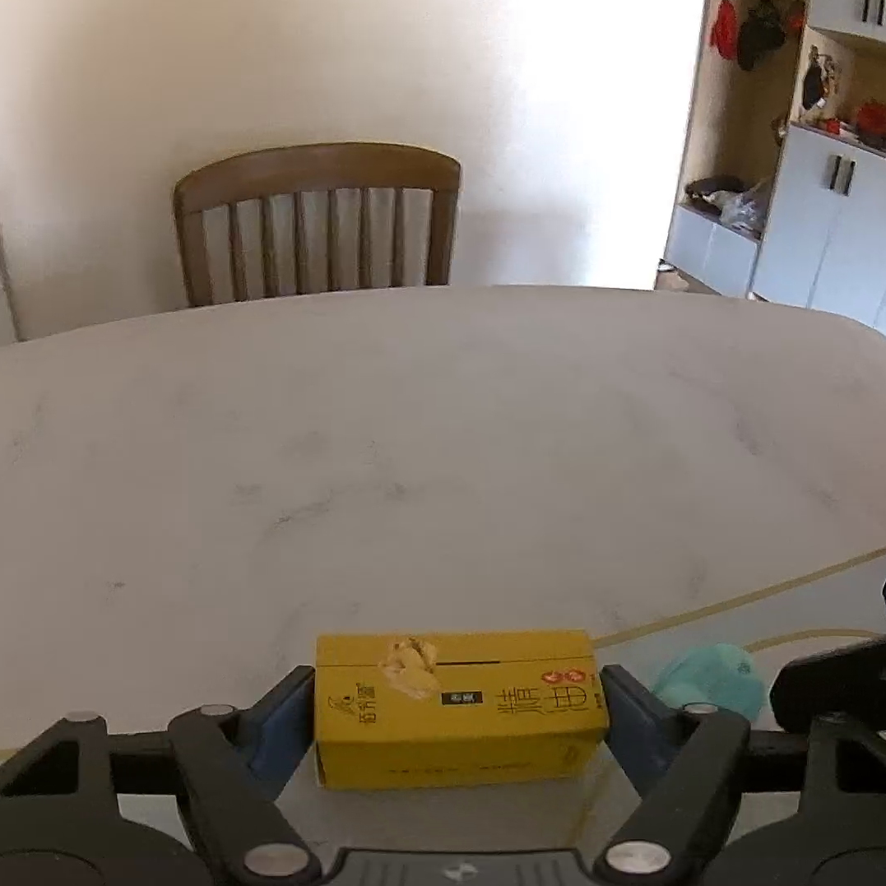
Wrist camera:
The overall length of the yellow box at (434,708) works out to 66 millimeters.
The teal toy at (718,674) lies at roughly 162 millimeters from the camera.
The yellow box at (434,708) lies at roughly 134 millimeters from the camera.
